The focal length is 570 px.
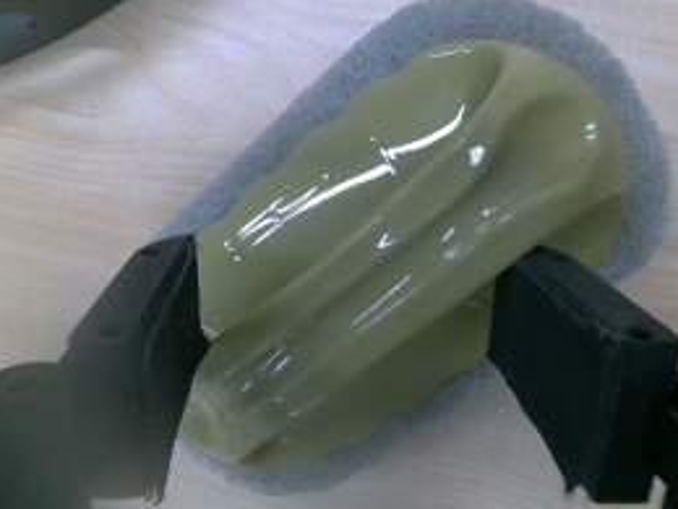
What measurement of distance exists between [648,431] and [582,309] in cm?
1.7

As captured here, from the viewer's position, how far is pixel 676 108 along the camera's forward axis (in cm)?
14.2

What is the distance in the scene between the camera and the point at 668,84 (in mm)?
141

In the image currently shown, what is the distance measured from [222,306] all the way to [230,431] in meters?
0.025

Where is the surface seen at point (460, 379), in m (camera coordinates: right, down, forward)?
(0.033, 0.035, 0.160)

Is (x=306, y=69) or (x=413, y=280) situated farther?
(x=306, y=69)

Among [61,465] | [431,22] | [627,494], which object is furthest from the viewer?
[431,22]

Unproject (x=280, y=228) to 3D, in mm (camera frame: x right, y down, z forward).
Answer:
(-12, -5, 111)

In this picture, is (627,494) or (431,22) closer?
(627,494)

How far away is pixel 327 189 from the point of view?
0.356ft

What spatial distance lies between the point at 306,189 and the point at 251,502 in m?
0.112

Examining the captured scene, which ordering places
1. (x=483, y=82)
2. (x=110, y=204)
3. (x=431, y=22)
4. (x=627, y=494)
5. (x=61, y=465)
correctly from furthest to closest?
(x=110, y=204)
(x=431, y=22)
(x=483, y=82)
(x=627, y=494)
(x=61, y=465)

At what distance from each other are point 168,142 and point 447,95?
0.090m

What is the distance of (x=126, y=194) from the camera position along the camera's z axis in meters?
0.162

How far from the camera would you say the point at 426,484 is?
16.7 centimetres

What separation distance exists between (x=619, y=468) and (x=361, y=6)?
0.119 m

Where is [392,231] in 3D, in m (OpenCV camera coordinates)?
(0.009, -0.004, 0.096)

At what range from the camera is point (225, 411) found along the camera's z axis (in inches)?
4.24

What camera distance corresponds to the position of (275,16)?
0.148 m

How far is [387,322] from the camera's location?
0.319 feet

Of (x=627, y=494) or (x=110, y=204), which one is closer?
(x=627, y=494)

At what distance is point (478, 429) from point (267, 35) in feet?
0.402

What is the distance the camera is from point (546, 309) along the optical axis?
0.085m
